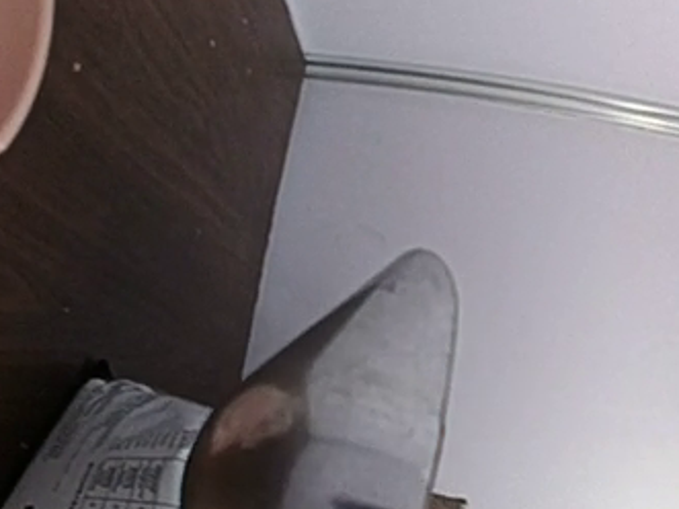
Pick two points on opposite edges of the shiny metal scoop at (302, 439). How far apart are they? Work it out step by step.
Real size ≈ 3.5 cm
Edge pixels: (210, 419), (432, 469)
Size in pixels = √((432 - 210)² + (469 - 419)²) = 228 px
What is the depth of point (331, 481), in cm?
9.3
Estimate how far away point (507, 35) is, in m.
0.83
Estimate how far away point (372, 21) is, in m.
0.85
